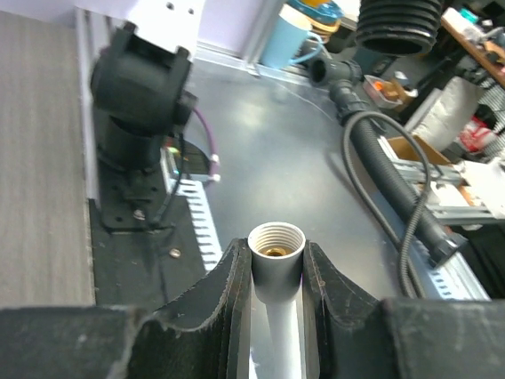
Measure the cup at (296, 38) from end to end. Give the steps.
True size ≈ 10.1 cm
Opposite edges: (285, 66), (306, 17)
Apparent size = √((306 − 285)² + (66 − 17)²) = 53 px
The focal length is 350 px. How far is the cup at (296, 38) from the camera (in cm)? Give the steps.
Depth = focal length × true size / apparent size = 350 × 10.1 / 53 = 66.7 cm
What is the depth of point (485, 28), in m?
2.580
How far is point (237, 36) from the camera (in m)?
0.645
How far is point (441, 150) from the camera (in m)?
2.949
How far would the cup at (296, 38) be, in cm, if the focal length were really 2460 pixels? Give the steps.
Depth = focal length × true size / apparent size = 2460 × 10.1 / 53 = 468.8 cm
